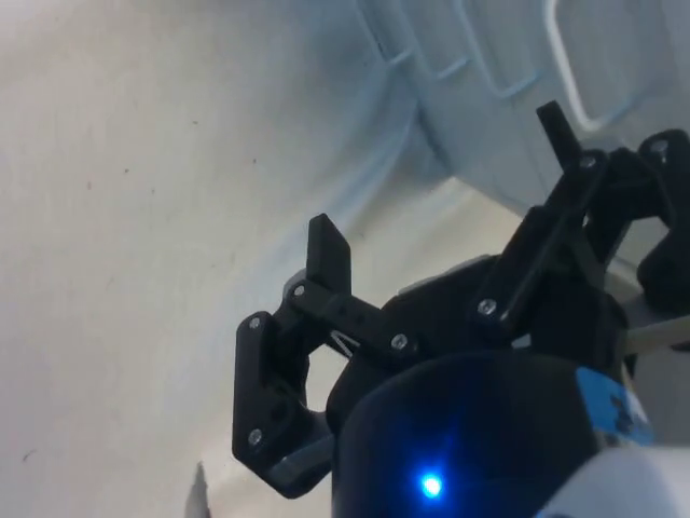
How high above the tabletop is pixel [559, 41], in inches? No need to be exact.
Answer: 11
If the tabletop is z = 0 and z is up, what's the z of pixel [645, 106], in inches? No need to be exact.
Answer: 12
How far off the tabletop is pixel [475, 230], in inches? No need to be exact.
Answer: 0
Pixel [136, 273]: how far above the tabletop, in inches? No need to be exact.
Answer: 0
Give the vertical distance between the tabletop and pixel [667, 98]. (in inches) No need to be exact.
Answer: 12
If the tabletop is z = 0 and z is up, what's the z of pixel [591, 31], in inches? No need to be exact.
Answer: 11
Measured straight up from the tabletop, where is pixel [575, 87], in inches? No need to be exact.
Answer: 10
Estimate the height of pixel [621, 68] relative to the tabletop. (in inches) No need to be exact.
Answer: 12
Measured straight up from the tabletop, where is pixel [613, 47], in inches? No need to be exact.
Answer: 11
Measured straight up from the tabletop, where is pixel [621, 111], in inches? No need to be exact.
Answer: 11
